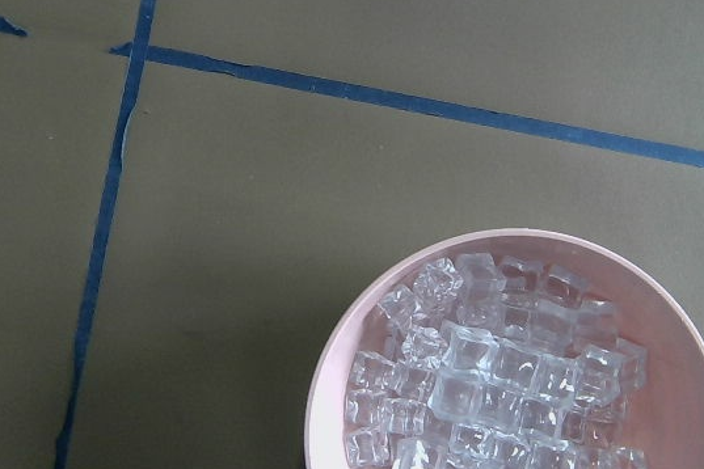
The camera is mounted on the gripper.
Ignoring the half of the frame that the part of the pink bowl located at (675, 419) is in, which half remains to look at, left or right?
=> left
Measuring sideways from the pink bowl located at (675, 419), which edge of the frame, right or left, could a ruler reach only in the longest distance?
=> left
